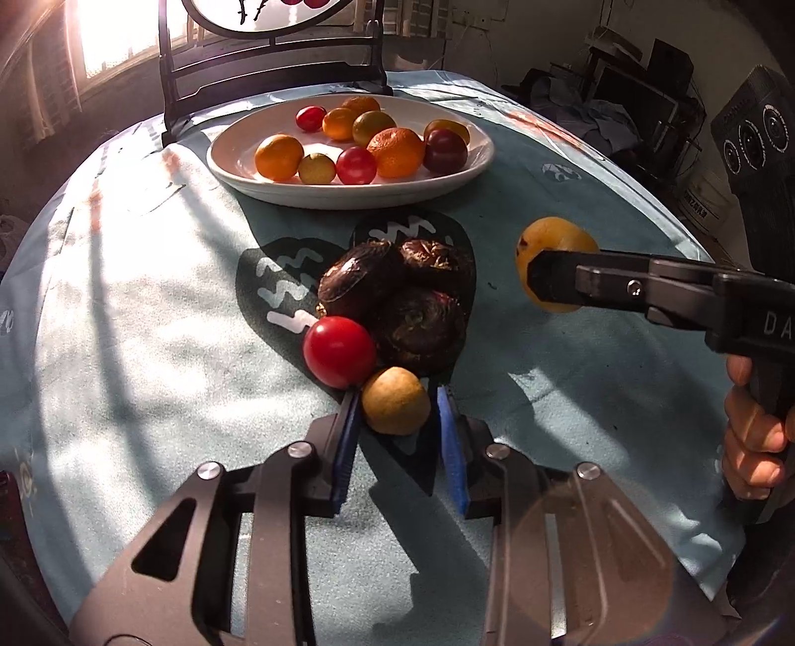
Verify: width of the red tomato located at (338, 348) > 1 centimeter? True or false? True.
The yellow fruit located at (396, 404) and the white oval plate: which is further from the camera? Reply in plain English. The farther one is the white oval plate.
